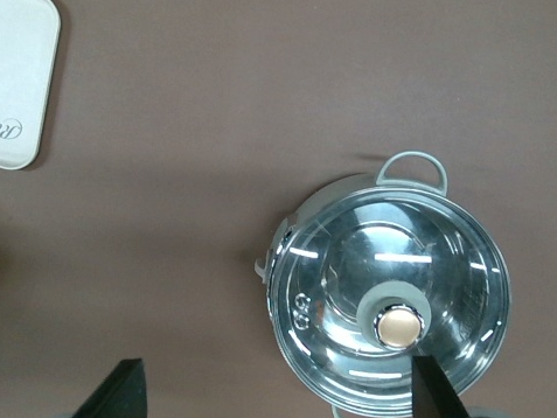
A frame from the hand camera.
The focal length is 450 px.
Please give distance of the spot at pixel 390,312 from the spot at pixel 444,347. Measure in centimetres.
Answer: 13.9 centimetres.
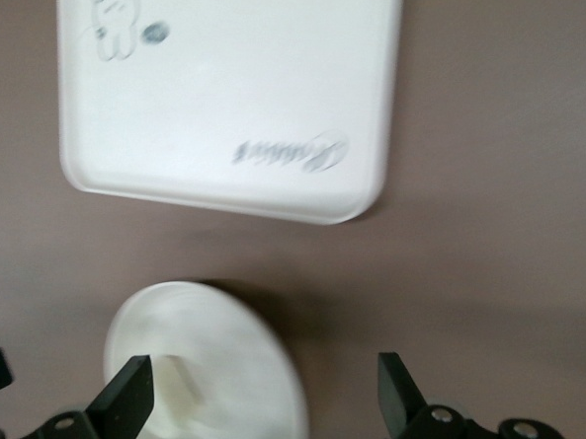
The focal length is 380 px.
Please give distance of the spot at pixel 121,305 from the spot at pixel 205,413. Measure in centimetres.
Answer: 13.2 centimetres.
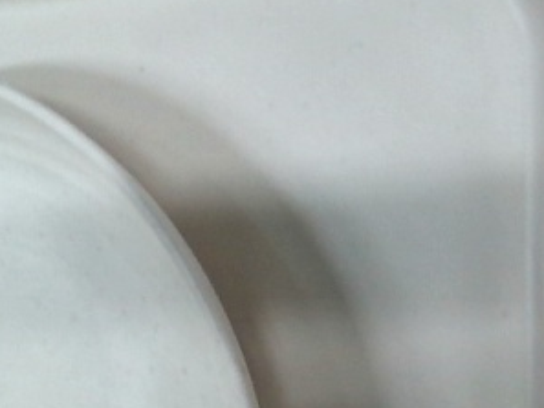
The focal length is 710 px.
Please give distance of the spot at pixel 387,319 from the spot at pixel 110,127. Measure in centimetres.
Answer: 8.1 centimetres.
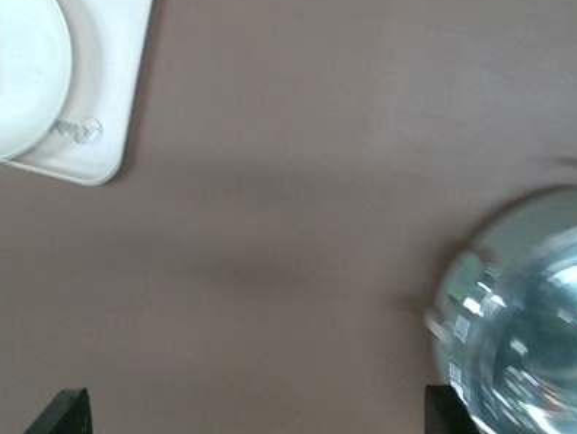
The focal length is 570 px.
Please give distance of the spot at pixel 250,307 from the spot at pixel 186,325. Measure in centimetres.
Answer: 6.8 centimetres.
